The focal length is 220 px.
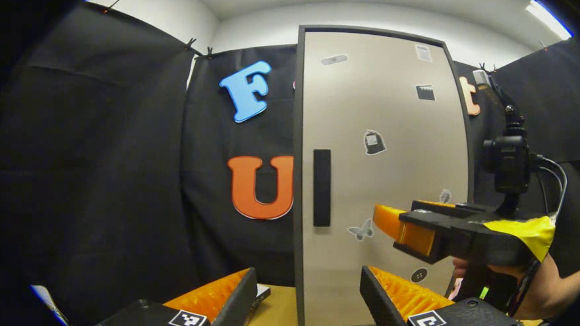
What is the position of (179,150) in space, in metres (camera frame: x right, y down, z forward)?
(-0.492, -0.071, 0.847)

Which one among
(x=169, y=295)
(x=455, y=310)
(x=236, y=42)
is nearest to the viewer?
(x=455, y=310)

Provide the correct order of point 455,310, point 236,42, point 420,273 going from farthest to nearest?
point 236,42 > point 420,273 > point 455,310

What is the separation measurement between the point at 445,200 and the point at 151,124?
3.295ft

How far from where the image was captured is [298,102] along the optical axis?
0.371 meters

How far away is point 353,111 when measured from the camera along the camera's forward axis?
0.362 m

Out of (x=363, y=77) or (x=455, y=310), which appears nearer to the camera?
(x=455, y=310)

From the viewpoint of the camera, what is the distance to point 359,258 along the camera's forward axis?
0.336m

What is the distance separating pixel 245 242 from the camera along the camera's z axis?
0.802 m

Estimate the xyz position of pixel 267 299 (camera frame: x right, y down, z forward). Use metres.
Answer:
(-0.100, 0.566, 0.625)

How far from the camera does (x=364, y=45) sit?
37.4 centimetres

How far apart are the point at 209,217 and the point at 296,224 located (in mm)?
624

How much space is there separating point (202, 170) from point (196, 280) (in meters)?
0.600

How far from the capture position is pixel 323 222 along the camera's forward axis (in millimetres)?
339

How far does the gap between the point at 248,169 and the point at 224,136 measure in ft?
0.697

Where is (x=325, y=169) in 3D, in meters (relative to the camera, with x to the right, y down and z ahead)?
(0.058, 0.012, 0.345)

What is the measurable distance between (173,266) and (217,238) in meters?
0.268

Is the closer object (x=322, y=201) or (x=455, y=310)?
(x=455, y=310)

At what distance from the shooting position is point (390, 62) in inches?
14.30

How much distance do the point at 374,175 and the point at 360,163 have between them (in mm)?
36

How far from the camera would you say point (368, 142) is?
0.354 metres

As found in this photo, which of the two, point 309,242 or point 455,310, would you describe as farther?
point 309,242

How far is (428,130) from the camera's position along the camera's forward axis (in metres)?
0.342
